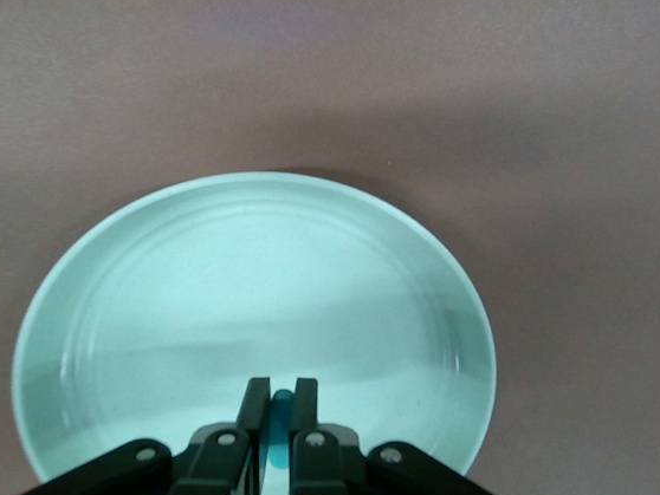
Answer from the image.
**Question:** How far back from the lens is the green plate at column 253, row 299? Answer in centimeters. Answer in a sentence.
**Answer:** In camera coordinates, the green plate at column 253, row 299 has a depth of 19.9 cm.

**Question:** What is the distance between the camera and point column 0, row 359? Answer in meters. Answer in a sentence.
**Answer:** Point column 0, row 359 sits 0.200 m from the camera.

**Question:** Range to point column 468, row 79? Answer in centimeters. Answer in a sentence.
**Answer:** Point column 468, row 79 lies at roughly 18.5 cm from the camera.

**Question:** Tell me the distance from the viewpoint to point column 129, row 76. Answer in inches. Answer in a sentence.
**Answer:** Point column 129, row 76 lies at roughly 6.7 in from the camera.

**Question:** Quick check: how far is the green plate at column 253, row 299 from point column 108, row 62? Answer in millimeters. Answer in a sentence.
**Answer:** In the real scene, the green plate at column 253, row 299 and point column 108, row 62 are separated by 110 mm, point to point.

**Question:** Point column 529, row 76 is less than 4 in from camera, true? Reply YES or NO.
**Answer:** NO

